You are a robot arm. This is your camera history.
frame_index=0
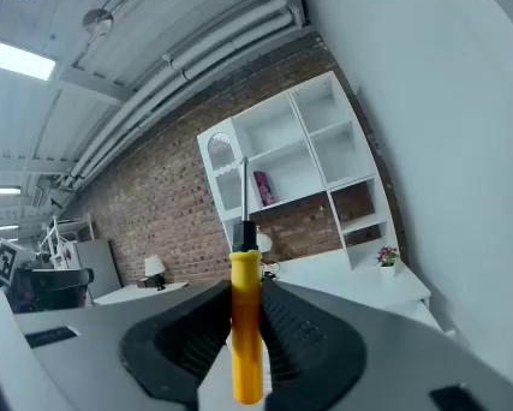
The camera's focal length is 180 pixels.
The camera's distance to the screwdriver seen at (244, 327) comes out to 0.10 meters.
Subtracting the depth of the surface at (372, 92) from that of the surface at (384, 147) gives 0.19 meters.
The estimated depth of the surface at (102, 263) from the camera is 2.12 meters.
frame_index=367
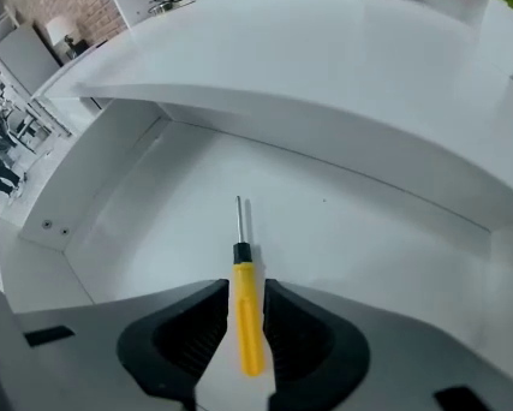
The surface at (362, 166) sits 0.17 meters from the camera.
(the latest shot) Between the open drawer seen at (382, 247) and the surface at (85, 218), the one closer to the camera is the open drawer seen at (382, 247).
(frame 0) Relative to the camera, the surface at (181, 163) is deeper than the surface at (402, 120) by 1.03 meters.
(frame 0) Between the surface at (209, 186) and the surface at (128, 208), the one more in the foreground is the surface at (209, 186).
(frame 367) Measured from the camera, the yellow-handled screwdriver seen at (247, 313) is 0.14 meters away.
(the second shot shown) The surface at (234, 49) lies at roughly 0.09 meters from the camera.
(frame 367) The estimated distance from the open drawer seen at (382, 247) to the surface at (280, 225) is 0.10 meters.
